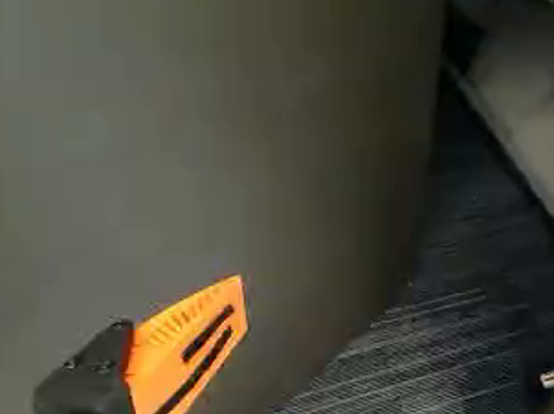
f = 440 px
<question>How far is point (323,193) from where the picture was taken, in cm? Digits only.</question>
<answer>65.2</answer>
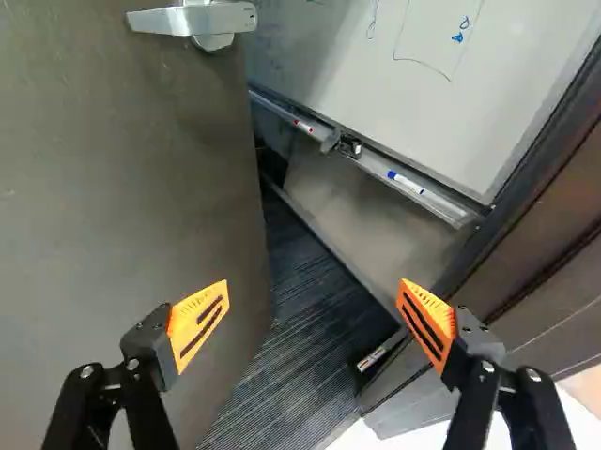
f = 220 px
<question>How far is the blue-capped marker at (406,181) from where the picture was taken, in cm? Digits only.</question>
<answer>61.5</answer>
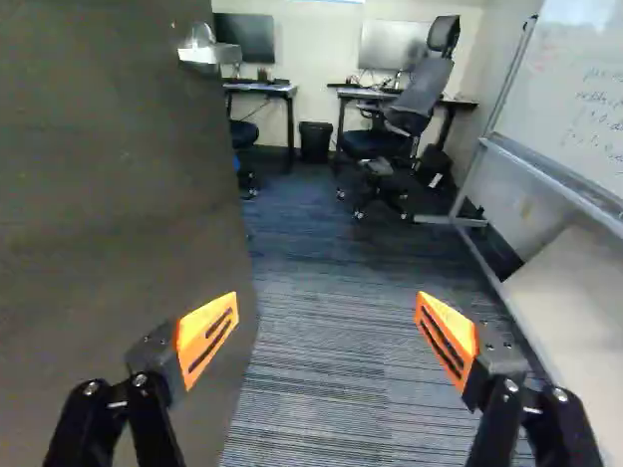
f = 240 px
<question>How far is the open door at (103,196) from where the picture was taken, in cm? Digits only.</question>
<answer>27.4</answer>
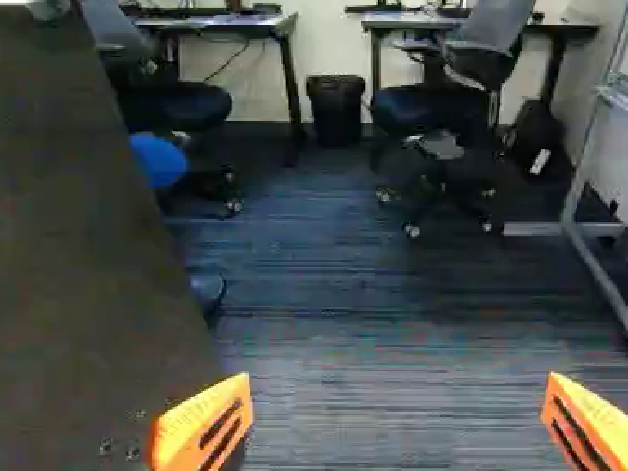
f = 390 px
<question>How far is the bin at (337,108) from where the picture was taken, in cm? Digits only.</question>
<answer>269.2</answer>
